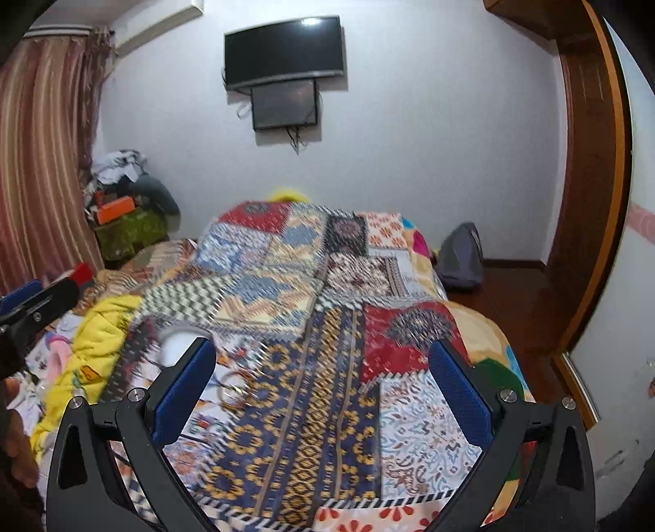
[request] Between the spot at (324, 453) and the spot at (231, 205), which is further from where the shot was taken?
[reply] spot at (231, 205)
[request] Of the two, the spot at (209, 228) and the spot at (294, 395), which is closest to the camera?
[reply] spot at (294, 395)
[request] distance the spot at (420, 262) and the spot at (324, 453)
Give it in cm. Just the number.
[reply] 66.3
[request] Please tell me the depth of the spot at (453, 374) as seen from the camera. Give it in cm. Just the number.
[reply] 8.7
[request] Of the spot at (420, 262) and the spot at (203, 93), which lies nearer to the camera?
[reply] spot at (420, 262)
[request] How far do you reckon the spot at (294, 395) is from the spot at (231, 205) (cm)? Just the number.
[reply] 158.2
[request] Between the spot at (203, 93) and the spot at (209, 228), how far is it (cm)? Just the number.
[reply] 119.8
